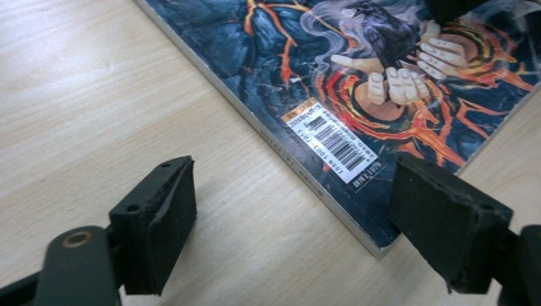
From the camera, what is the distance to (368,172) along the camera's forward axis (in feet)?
0.379

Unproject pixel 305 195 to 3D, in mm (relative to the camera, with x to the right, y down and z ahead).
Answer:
(14, 18, 115)

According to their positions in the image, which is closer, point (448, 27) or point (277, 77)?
point (277, 77)

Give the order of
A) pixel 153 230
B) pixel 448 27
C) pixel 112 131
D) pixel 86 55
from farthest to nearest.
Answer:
1. pixel 448 27
2. pixel 86 55
3. pixel 112 131
4. pixel 153 230

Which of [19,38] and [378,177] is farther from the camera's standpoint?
[19,38]

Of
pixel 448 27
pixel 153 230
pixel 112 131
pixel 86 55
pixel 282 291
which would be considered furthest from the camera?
pixel 448 27

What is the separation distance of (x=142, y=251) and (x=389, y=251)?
9.0 cm

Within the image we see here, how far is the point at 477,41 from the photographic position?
16.9 centimetres

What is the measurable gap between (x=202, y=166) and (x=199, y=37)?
7.2cm

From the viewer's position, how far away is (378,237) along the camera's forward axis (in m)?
0.104

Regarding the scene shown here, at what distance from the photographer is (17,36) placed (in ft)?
0.464

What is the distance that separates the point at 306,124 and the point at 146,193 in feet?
0.252

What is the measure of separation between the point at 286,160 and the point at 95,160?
0.079 metres

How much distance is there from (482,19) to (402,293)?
0.183 m

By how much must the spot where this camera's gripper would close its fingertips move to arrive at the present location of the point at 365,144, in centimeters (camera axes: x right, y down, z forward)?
(3.2, -1.1, 0.9)

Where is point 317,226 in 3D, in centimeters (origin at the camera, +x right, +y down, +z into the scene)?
(1.8, 2.9, 10.9)

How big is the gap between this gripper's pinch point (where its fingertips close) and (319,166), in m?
0.011

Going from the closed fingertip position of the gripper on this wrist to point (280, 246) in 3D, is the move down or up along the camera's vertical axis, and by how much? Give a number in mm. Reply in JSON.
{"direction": "down", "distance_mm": 28}

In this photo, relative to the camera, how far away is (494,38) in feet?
0.564

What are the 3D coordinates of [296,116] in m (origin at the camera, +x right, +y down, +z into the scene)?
(0.012, -0.017, 0.126)

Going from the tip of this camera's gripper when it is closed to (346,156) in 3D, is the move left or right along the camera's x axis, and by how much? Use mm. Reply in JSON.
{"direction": "right", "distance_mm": 23}

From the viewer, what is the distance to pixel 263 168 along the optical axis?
4.70 inches

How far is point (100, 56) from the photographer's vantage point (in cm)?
14.1

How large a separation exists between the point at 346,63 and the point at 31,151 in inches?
5.88

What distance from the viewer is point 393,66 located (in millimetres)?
149

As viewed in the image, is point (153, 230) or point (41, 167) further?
point (41, 167)

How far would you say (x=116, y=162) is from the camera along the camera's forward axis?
0.113 m
